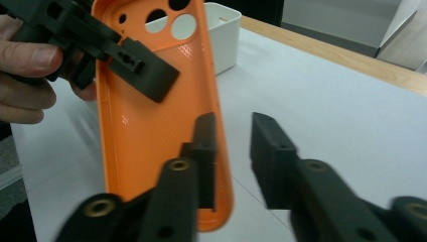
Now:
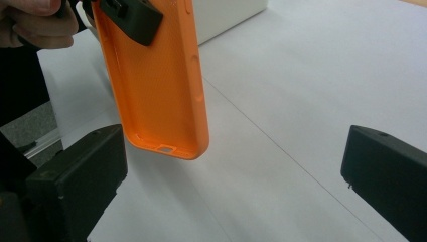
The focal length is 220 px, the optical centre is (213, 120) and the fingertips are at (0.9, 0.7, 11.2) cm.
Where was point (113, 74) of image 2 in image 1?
[106, 134]
